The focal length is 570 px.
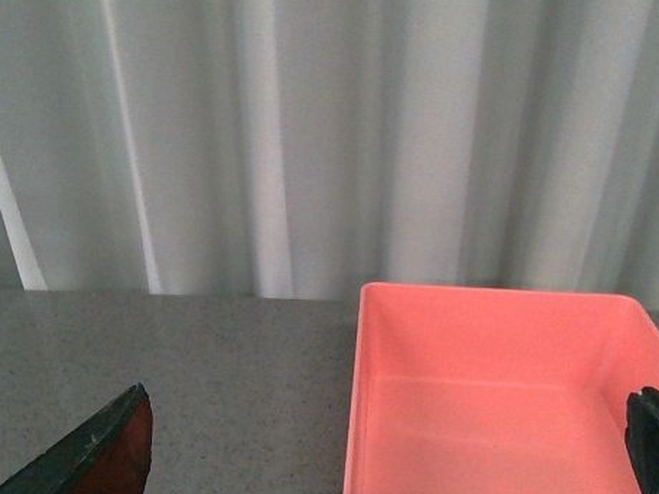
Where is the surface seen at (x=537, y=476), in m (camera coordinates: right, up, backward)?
(0.168, -0.184, -0.447)

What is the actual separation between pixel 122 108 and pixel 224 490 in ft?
1.30

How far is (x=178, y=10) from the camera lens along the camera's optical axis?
574 millimetres

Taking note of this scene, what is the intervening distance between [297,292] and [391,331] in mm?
189

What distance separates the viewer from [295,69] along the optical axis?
1.888ft

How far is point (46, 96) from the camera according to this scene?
24.57 inches

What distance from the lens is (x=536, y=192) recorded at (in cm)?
63.7

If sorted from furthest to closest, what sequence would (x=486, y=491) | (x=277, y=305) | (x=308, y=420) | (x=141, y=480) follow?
(x=277, y=305), (x=308, y=420), (x=486, y=491), (x=141, y=480)

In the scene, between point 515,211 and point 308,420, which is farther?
point 515,211

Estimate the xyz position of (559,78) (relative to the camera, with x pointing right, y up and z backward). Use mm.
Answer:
(230, 169, -575)

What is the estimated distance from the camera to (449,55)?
559mm

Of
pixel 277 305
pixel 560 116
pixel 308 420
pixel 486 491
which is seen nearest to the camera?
pixel 486 491

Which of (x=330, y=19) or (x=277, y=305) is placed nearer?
(x=330, y=19)

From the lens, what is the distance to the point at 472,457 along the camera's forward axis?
465 millimetres

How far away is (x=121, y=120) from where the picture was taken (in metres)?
0.62

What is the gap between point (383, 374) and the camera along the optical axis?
556 mm

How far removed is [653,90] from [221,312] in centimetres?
51.9

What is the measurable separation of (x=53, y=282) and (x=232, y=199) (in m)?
0.27

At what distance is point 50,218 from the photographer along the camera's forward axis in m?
0.69

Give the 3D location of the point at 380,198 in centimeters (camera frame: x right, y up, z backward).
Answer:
(5.8, 5.5, -65.0)

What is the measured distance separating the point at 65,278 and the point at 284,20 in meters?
0.43

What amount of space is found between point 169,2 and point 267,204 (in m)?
0.22

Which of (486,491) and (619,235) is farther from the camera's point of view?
(619,235)
